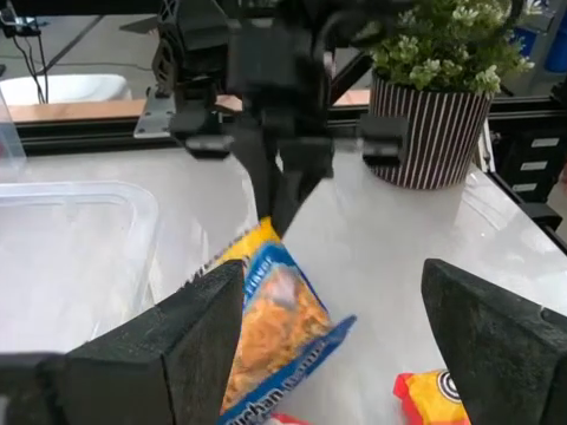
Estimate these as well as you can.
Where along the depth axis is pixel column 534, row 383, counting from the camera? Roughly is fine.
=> about 61 millimetres
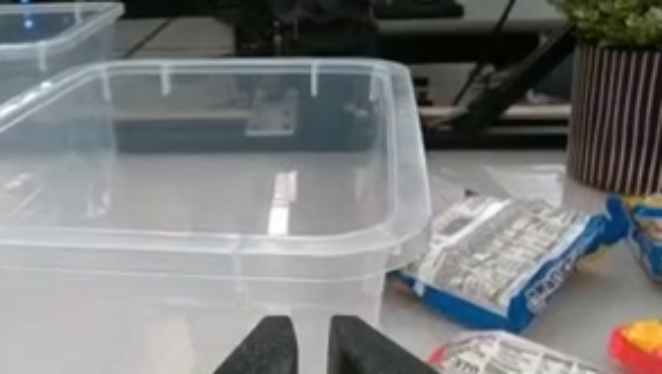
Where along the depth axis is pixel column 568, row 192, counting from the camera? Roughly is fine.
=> about 636 millimetres
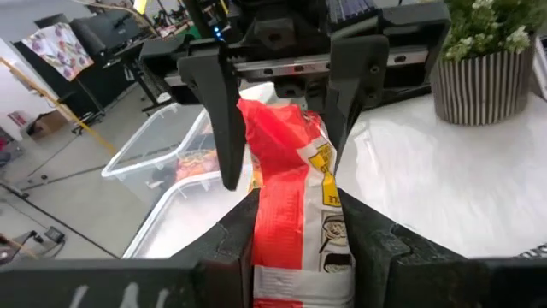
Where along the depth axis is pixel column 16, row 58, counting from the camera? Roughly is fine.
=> about 4508 millimetres
